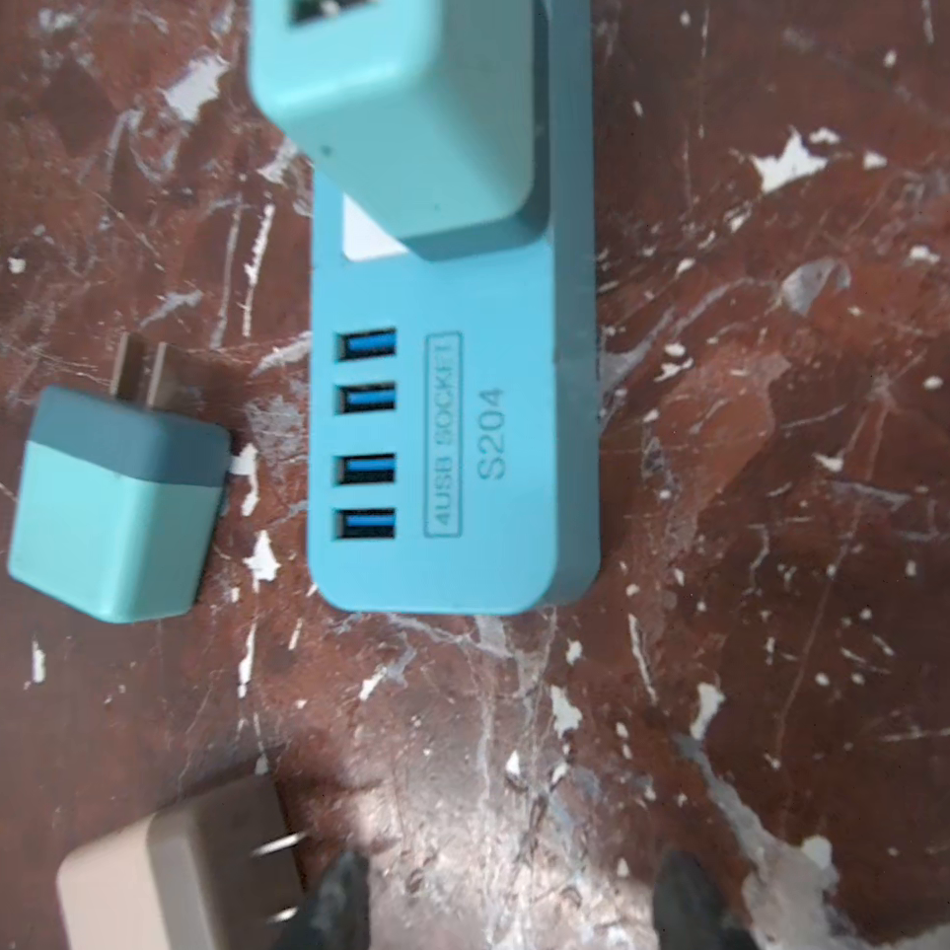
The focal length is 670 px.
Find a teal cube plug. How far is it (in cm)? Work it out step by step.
Pixel: (123, 468)
Edges: (24, 460), (219, 505)
Apparent size = sqrt((219 - 24)^2 + (505 - 460)^2) = 200 px
Real size ≈ 4.6 cm
Depth = focal length * real size / apparent size = 670 * 4.6 / 200 = 15.4 cm
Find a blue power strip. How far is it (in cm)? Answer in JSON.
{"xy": [452, 349], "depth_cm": 11.9}
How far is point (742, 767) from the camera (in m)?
0.13
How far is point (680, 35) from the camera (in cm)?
13.9
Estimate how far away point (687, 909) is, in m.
0.08
